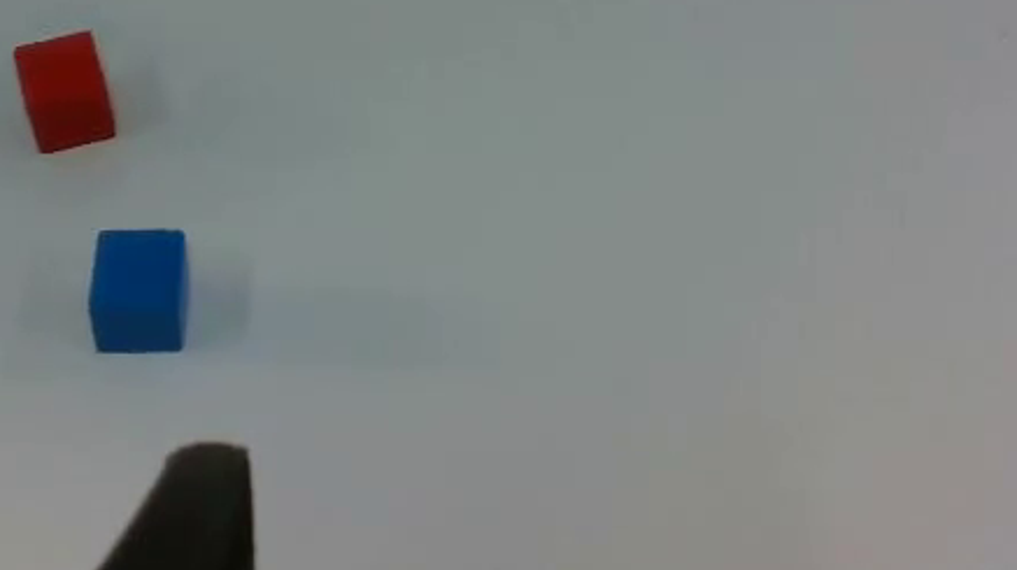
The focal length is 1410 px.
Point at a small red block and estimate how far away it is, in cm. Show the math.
Position in the image: (63, 82)
Endpoints: (52, 40), (78, 144)
Span in the image = √((78 − 52)² + (144 − 40)²) = 107 px
Actual span ≈ 3.8 cm
Depth = focal length × actual span / span in the image = 1410 × 3.8 / 107 = 50.1 cm
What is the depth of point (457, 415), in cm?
43.7
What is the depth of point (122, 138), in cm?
51.6
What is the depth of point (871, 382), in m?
0.441
